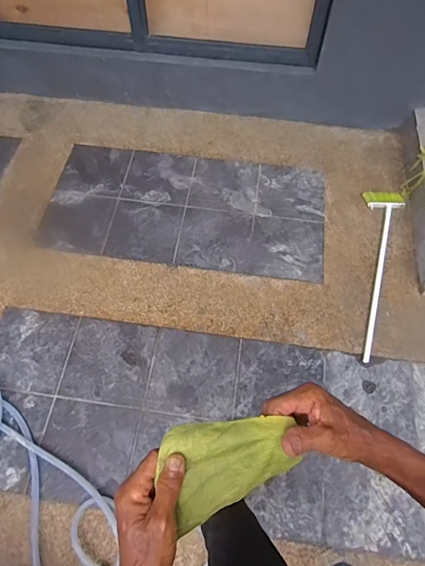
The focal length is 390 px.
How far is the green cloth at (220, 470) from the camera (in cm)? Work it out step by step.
Endpoints: (179, 496), (295, 423)
Actual size: about 14.8 cm
Size in pixels = sqrt((295 - 179)^2 + (496 - 423)^2) = 137 px
Depth = focal length * actual size / size in pixels = 390 * 14.8 / 137 = 42.1 cm
